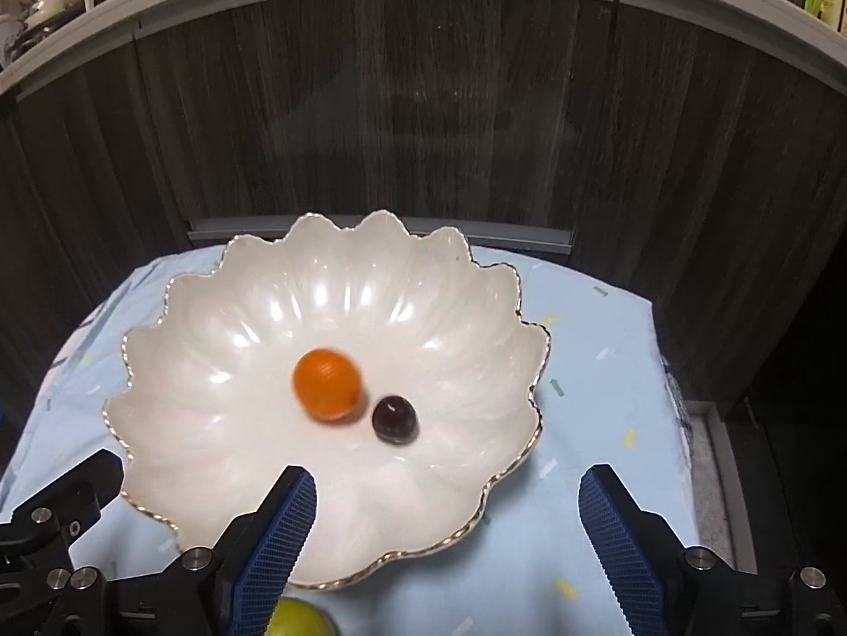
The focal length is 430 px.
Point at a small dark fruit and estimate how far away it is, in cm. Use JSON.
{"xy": [395, 418], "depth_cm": 25.9}
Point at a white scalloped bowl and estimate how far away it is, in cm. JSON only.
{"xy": [208, 422], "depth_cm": 27.6}
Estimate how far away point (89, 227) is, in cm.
57.6
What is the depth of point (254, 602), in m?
0.066
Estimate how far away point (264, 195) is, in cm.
53.7
